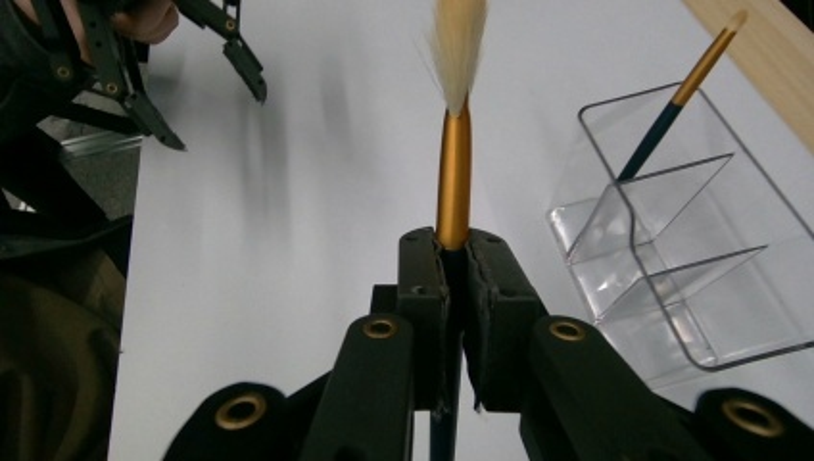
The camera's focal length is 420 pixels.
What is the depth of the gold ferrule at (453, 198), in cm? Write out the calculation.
Actual size ~ 3.0 cm
Edges: (450, 249), (459, 114)
Apparent size = sqrt((459 - 450)**2 + (249 - 114)**2) = 135 px
Depth = focal length * actual size / apparent size = 420 * 3.0 / 135 = 9.3 cm
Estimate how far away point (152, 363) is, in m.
0.285
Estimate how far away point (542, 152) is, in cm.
32.1
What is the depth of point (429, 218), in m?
0.308
